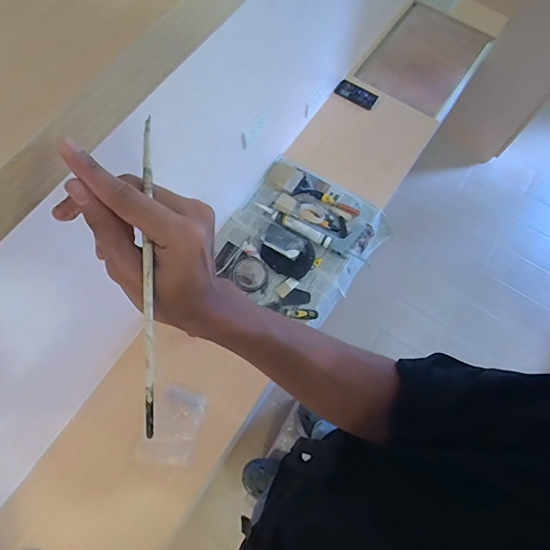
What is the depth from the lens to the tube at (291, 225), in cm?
137.3
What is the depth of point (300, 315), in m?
1.288
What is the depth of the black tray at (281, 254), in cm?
134.3
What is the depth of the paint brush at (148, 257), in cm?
26.0
